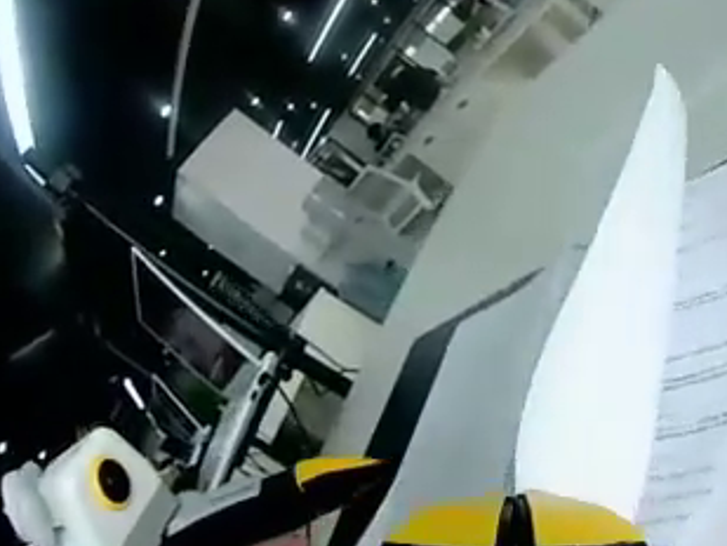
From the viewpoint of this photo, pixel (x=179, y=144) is 471.0 cm away.
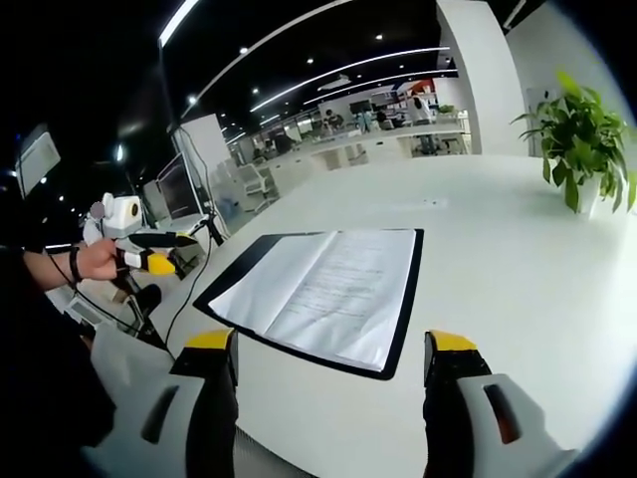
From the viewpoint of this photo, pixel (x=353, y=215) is 57.5 cm away.
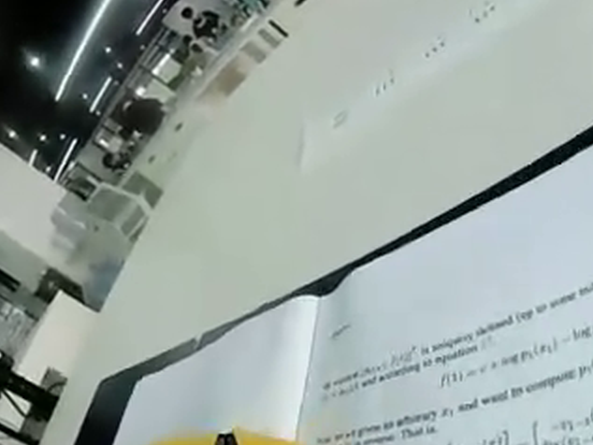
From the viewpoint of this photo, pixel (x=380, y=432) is 8.7 cm away.
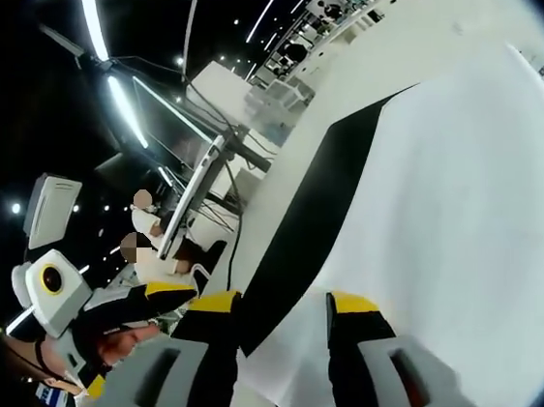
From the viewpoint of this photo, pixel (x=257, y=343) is 14.3 cm away.
